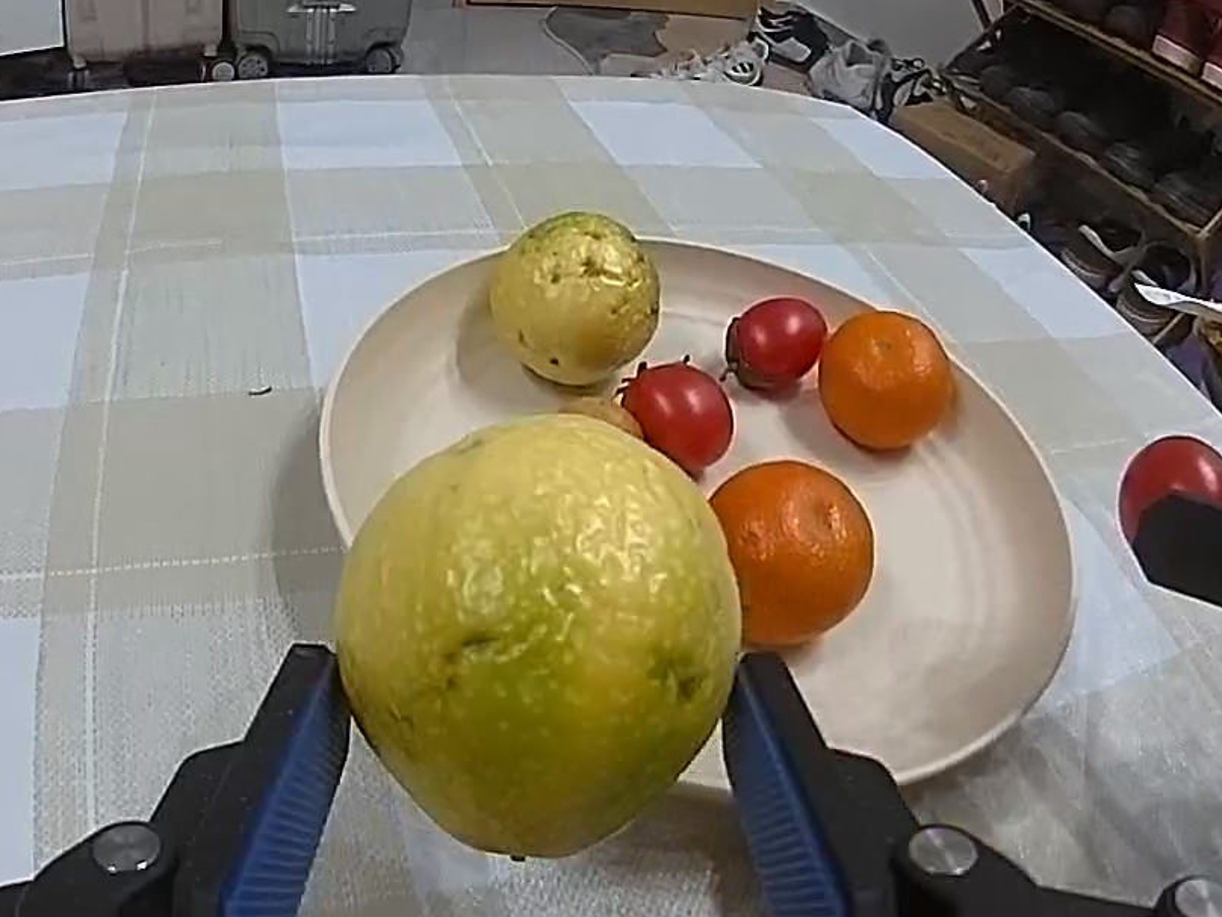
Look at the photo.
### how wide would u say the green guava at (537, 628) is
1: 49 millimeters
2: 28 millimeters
1

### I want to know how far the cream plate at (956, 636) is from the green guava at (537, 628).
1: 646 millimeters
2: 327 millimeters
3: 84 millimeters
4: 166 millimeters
4

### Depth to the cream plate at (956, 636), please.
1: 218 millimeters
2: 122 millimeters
1

